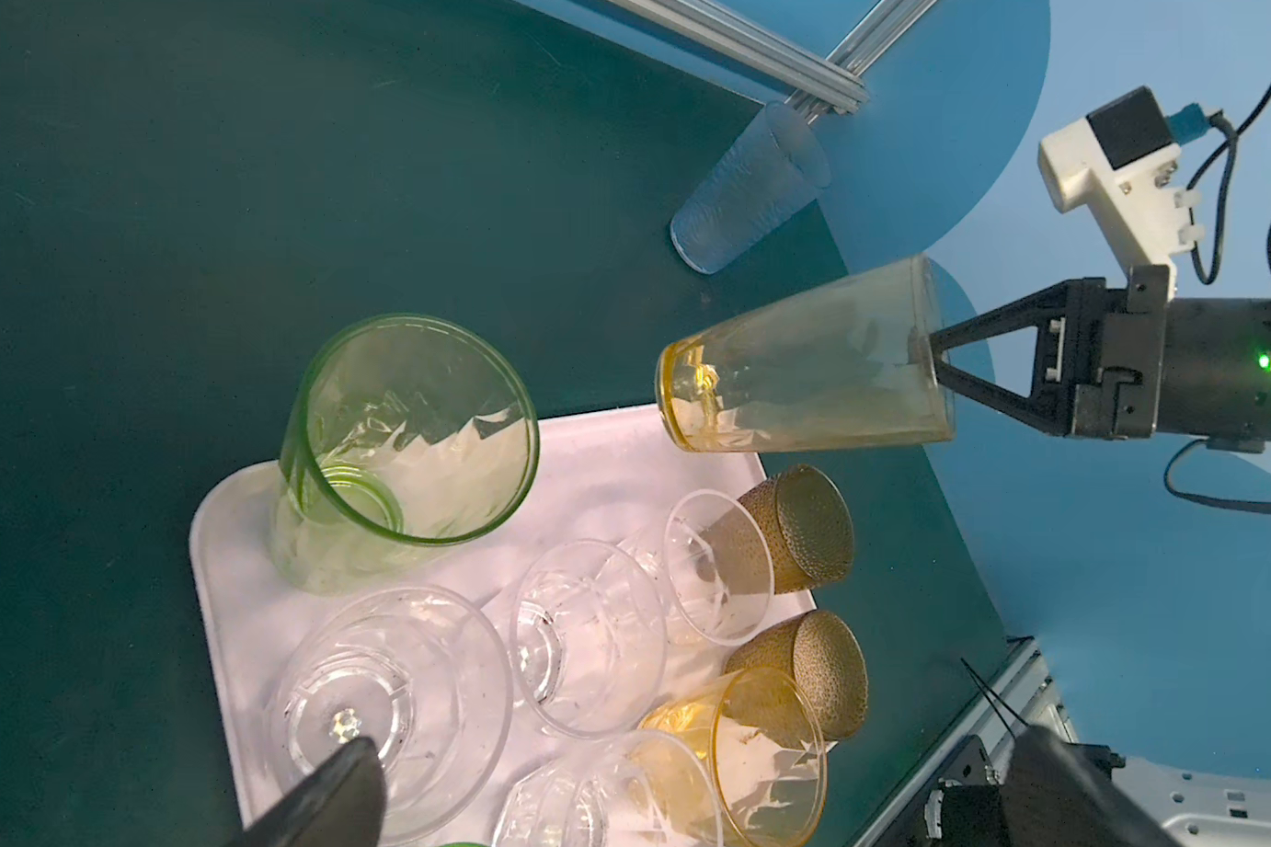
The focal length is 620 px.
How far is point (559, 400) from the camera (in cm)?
42.6
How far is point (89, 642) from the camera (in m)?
0.240
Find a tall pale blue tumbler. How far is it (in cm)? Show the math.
Position in the image: (772, 173)
Edge pixels: (715, 165), (782, 222)
Span in the image = √((782 - 715)² + (222 - 165)²) = 88 px
Actual span ≈ 7.4 cm
Depth = focal length · actual span / span in the image = 620 · 7.4 / 88 = 52.1 cm
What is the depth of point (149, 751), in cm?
24.0
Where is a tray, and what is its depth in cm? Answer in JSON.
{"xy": [612, 475], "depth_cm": 42.9}
